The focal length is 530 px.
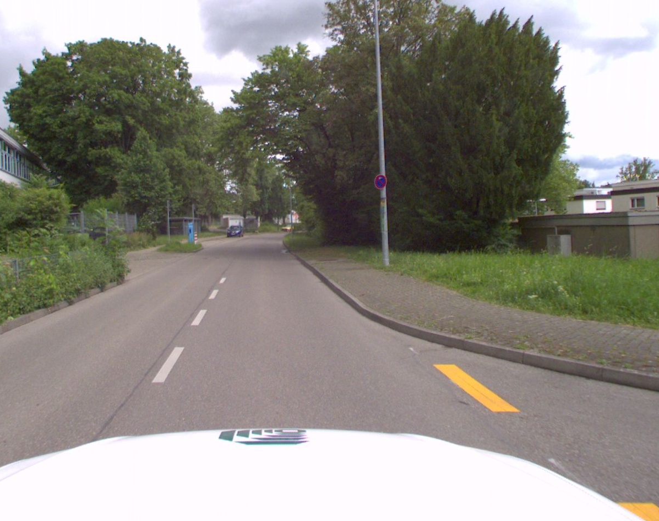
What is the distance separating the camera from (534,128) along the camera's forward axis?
1721 cm

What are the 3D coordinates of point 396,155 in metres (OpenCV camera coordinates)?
(2.32, -3.77, 19.59)

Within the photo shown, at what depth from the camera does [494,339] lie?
690 cm

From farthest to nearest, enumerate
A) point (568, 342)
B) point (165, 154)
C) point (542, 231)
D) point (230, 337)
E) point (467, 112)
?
point (165, 154), point (542, 231), point (467, 112), point (230, 337), point (568, 342)

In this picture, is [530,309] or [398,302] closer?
[530,309]

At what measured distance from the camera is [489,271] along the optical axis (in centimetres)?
1135

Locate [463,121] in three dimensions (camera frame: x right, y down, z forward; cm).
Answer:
(411, -437, 1733)

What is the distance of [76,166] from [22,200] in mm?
28083

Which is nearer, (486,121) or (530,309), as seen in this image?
(530,309)

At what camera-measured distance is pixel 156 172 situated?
37.5 metres

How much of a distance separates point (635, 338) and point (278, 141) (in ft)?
71.8

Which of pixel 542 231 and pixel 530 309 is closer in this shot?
pixel 530 309

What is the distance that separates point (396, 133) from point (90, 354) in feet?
49.3

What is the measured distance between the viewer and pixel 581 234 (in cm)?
1705

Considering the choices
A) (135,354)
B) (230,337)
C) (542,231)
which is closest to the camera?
(135,354)

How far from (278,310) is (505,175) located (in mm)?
10548

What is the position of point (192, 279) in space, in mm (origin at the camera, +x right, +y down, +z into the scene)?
(-4068, 555, 15265)

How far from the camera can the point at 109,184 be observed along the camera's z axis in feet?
166

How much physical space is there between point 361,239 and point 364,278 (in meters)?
19.9

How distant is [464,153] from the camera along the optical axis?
1939cm

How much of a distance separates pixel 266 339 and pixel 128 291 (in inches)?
249

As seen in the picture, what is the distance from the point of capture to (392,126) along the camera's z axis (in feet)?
62.1

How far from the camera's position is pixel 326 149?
91.8 ft
